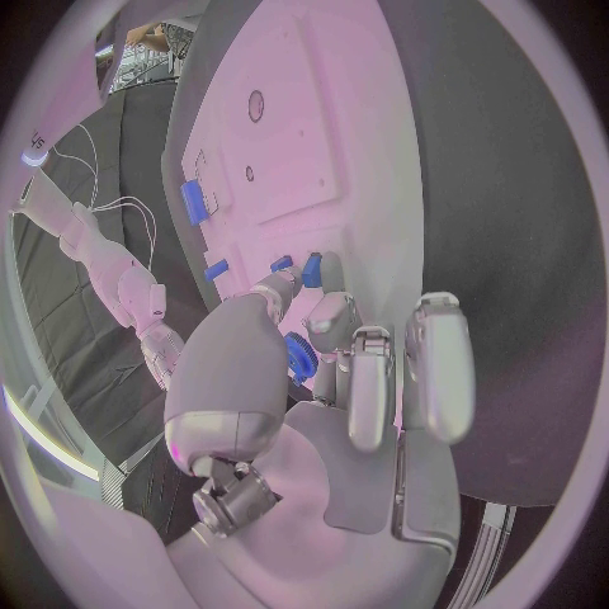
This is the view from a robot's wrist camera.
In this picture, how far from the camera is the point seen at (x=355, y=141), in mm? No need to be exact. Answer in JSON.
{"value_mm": 81}
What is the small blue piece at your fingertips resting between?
Your thumb and a finger
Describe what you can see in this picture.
Your metallic grey hand is reaching over a pale, pink-tinted surface with several blue parts on it, while another robot arm is visible on the left against dark fabric.
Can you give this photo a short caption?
A robot hand pinches a small blue piece above a pale work surface.
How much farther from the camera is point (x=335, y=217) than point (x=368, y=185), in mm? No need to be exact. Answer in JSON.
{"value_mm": 24}
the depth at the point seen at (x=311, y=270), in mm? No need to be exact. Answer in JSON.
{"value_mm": 122}
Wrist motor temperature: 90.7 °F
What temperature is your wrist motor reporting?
90.7 °F
